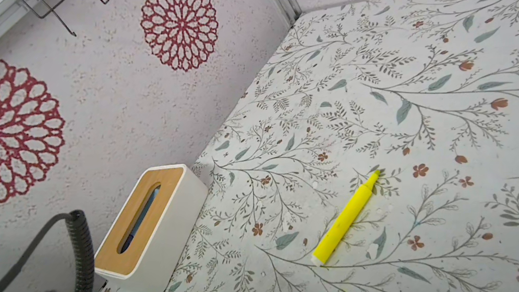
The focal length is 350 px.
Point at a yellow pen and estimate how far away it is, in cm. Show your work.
Position in the image: (347, 220)
Edge pixels: (315, 263), (380, 170)
Size in pixels = √((380 − 315)² + (263 − 170)²) = 113 px
True size ≈ 12.3 cm
Distance from the camera = focal length × true size ÷ size in pixels = 350 × 12.3 ÷ 113 = 38.1 cm
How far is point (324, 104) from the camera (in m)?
0.542
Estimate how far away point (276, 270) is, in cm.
40.6
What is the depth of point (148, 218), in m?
0.521
